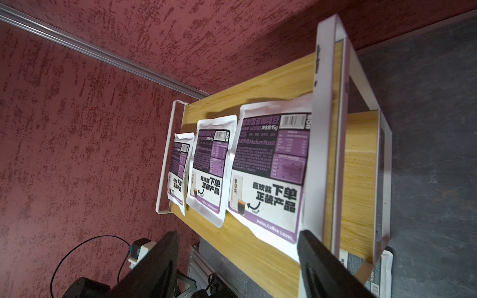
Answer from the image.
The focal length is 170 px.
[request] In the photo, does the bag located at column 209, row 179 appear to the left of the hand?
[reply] Yes
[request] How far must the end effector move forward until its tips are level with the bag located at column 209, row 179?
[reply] Around 4.4 inches
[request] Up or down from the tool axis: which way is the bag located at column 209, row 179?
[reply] Down
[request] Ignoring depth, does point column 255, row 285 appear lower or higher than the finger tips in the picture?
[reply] Lower
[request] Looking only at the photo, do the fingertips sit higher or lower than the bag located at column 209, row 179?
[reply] Lower
